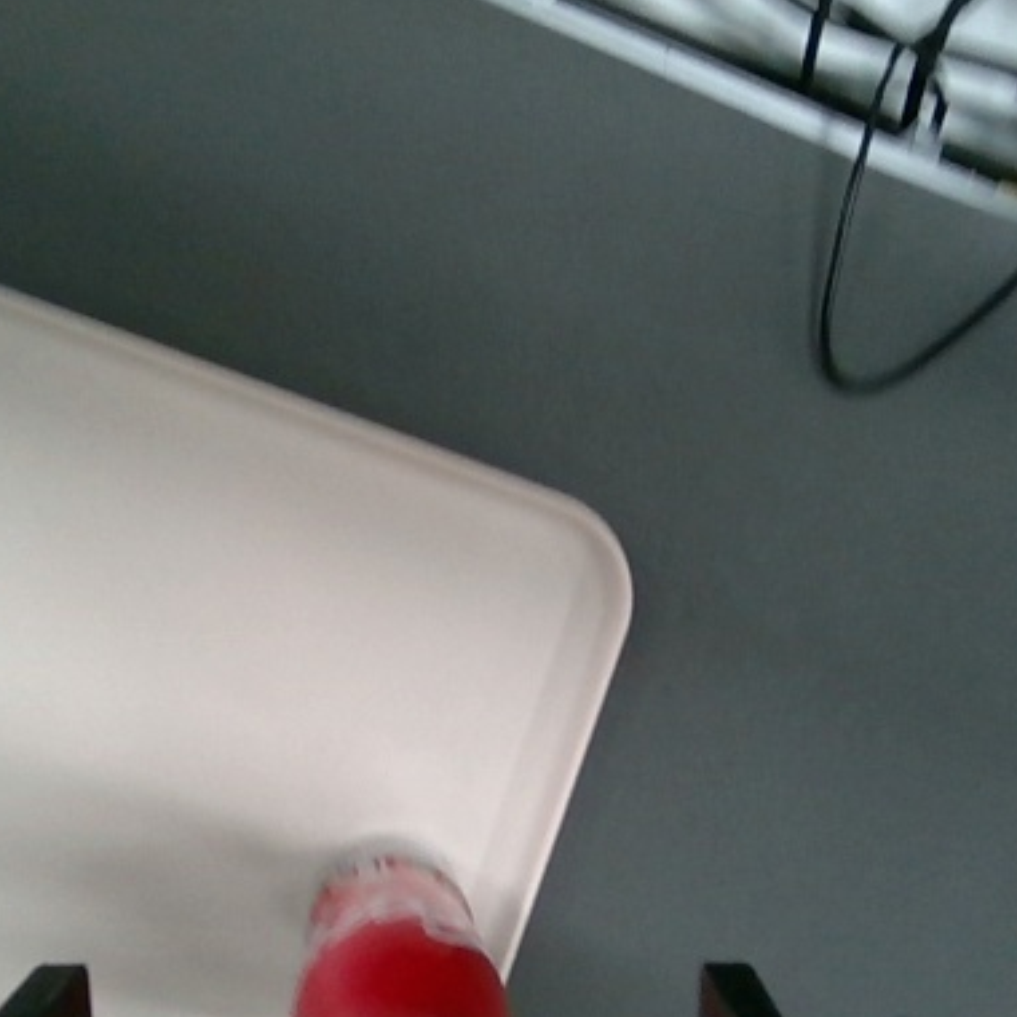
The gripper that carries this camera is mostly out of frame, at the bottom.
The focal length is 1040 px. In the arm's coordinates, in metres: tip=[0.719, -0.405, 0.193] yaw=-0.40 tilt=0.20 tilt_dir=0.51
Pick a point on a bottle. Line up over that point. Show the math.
Bottle: pixel (402, 1002)
Going straight down, the gripper lands at: (354, 805)
Error right in the picture: about 0.006 m
Error up in the picture: about -0.021 m
Picture right, in the arm's axes = (cos(yaw), sin(yaw)) = (cos(-0.40), sin(-0.40)) = (0.921, -0.389)
Picture up, in the arm's axes = (-sin(yaw), cos(yaw)) = (0.389, 0.921)
Move = error right * picture right + error up * picture up = 0.006 * (0.921, -0.389) + (-0.021) * (0.389, 0.921) = (-0.003, -0.022) m
Goal = tip + move = (0.719, -0.405) + (-0.003, -0.022) = (0.716, -0.427) m
Length of the move = sqrt((-0.003)^2 + (-0.022)^2) = 0.022 m
Lined up before the move (within 0.02 m)? 0.022 >= 0.02, so no
